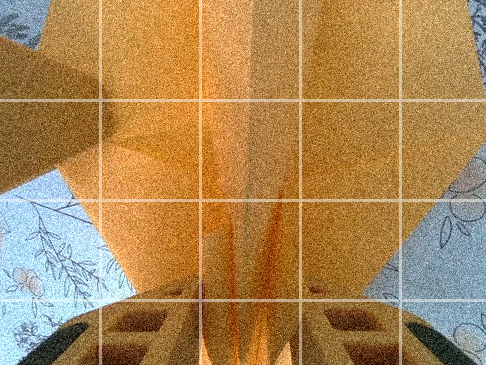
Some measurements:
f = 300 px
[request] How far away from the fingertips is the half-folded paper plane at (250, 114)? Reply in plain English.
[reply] The distance from the fingertips to the half-folded paper plane at (250, 114) is 5.4cm.
